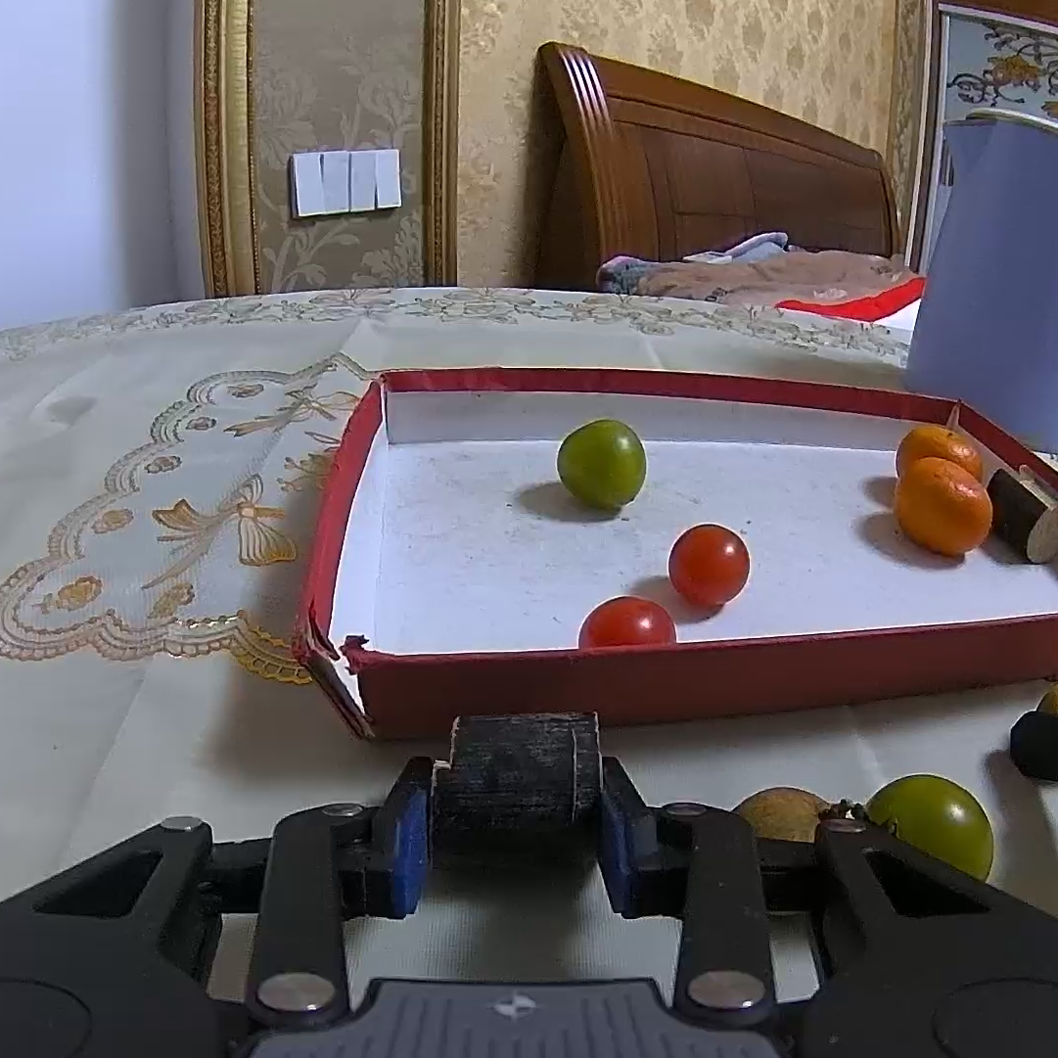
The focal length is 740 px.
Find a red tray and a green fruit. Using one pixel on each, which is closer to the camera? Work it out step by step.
Red tray: at (765, 679), depth ~ 17.9 cm
Green fruit: at (601, 464), depth ~ 27.0 cm
Depths: 17.9 < 27.0
Closer to the camera: red tray
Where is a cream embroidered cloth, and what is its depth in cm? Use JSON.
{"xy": [31, 557], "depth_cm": 24.7}
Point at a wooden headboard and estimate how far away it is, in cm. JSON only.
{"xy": [707, 185], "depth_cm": 132.9}
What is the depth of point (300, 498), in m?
0.28
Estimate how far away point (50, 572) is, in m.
0.24
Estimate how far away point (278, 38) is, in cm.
68.8
